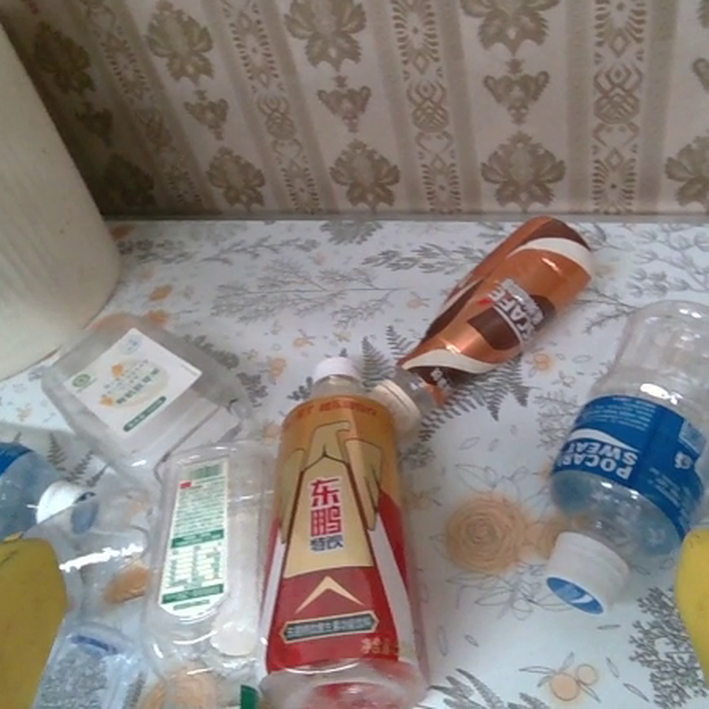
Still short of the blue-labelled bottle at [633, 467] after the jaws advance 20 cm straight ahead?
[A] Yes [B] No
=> B
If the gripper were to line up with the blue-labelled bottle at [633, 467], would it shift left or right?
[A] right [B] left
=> A
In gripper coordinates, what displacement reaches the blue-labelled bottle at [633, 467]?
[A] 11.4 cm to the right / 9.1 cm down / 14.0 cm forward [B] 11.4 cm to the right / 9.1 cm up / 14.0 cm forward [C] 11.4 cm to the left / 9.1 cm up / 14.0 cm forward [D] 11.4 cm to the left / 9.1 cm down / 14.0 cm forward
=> A
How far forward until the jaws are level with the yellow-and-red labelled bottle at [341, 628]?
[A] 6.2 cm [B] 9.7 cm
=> B
